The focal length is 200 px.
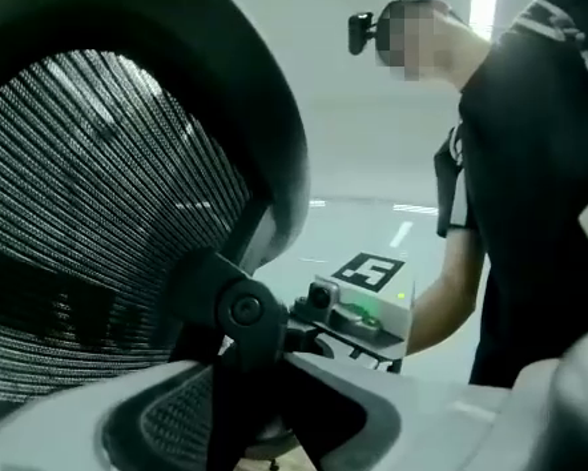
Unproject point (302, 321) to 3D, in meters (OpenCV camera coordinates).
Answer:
(0.010, 0.081, 0.182)

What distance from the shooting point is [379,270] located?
0.633 feet

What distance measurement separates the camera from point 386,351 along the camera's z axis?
13.9 centimetres

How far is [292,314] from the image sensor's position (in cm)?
18.9

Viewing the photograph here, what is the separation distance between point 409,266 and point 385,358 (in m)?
0.09

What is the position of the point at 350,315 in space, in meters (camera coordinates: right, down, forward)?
(0.051, 0.068, 0.166)

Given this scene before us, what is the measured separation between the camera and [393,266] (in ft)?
0.63

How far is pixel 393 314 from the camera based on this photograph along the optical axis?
15.2 cm

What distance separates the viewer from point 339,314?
6.67 inches

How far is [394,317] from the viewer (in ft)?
0.50

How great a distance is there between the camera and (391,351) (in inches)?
5.45

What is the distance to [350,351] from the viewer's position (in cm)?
14.5

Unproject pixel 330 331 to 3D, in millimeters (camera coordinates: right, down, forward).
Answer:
(34, 83, 165)
